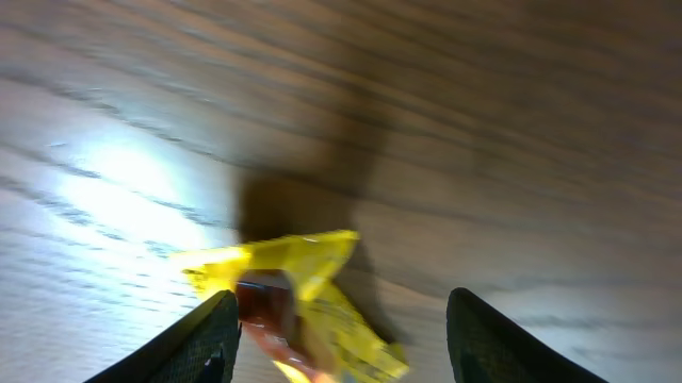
Input: What is the distance between the camera and the point at (214, 325)? (Unit: centimetres) Just the number.
Output: 8.0
Input: Has the point at (545, 329) got more than 10 cm of space between it and the camera? Return a boolean.
Output: True
Input: Could you estimate how far the point at (319, 84) is from the camera? (Unit: centimetres) Just the number.
Output: 11.3
Input: How far off is the point at (422, 197) from whoever took this picture? (Unit: centimetres) Just the number.
Output: 13.1
Input: Camera distance of the point at (475, 132)? (Unit: centimetres) Just the number.
Output: 12.4
